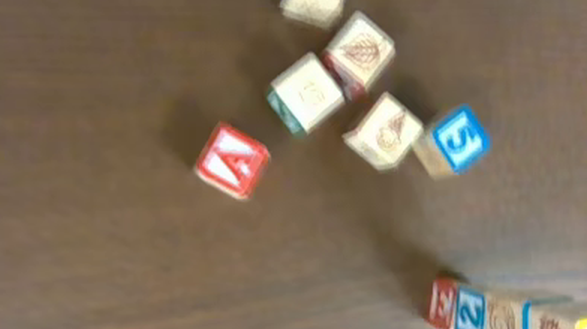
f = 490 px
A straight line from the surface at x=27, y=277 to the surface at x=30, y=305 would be 0.015 metres long.
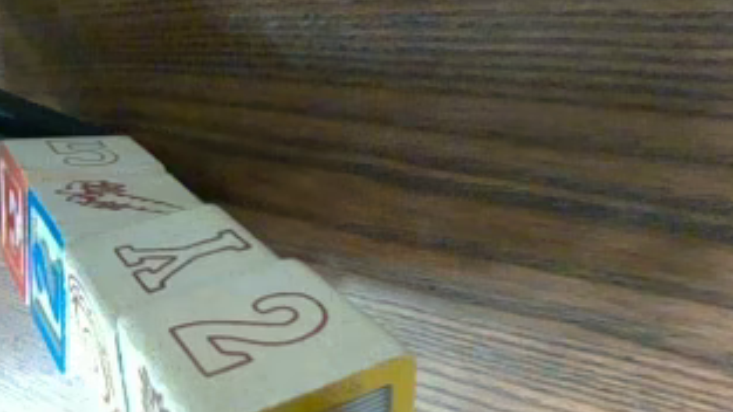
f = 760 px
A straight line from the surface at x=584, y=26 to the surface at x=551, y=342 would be 0.053 metres long.
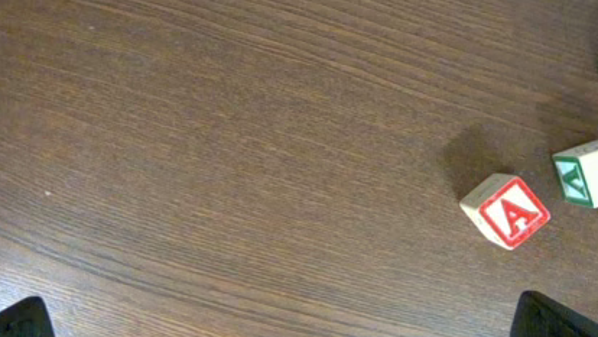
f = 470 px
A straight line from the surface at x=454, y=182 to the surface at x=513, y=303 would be 0.082 metres long.
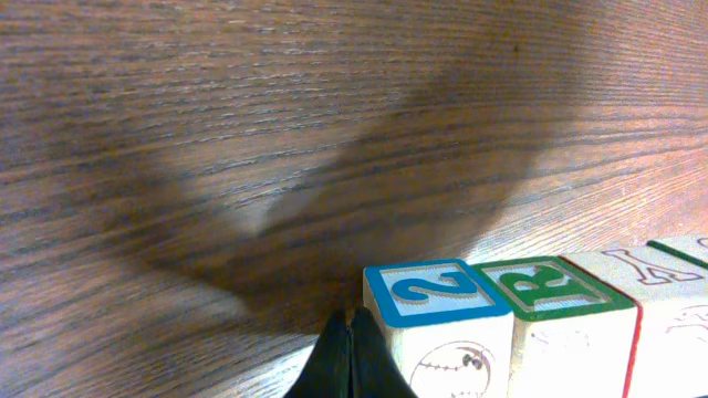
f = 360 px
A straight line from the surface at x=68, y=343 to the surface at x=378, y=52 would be 0.091 metres long.
